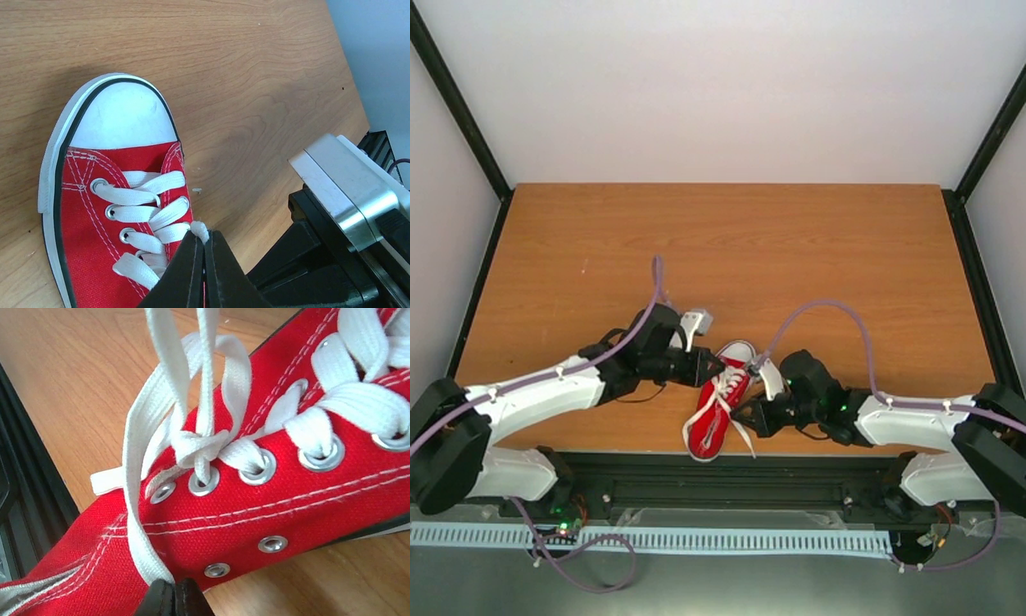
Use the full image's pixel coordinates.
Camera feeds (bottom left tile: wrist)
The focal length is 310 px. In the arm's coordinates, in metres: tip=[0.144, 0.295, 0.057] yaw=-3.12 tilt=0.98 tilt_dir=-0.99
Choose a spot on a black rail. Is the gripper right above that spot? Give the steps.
Black rail: at (33, 473)
Where the gripper would land: (243, 594)
Offset right in the image ≈ -0.205 m
Offset up in the image ≈ 0.104 m
Image right, in the arm's axes = (cos(yaw), sin(yaw)) = (cos(-3.12), sin(-3.12)) = (-1.000, -0.022)
Image up, in the arm's axes = (-sin(yaw), cos(yaw)) = (0.022, -1.000)
Move = offset right × image right + offset up × image up = -0.205 × (-1.000, -0.022) + 0.104 × (0.022, -1.000) = (0.207, -0.099) m
Target = tip + move = (0.144, 0.295) + (0.207, -0.099) = (0.351, 0.196) m
Length of the move = √(0.207² + (-0.099)²) = 0.229 m
Lined up (within 0.02 m)? 0.229 ≥ 0.02, so no
